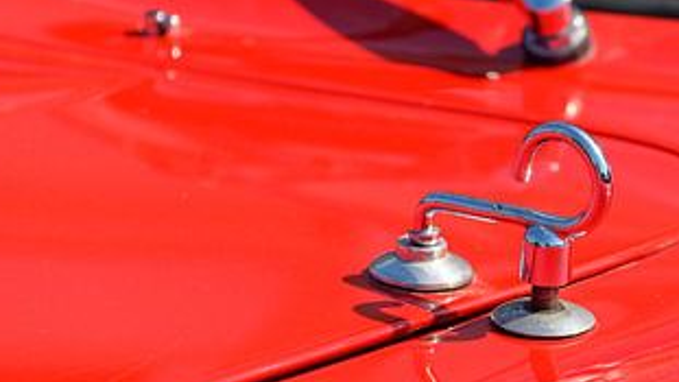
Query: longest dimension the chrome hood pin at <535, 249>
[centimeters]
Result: 8.4 cm
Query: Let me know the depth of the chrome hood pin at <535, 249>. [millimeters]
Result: 1211 mm
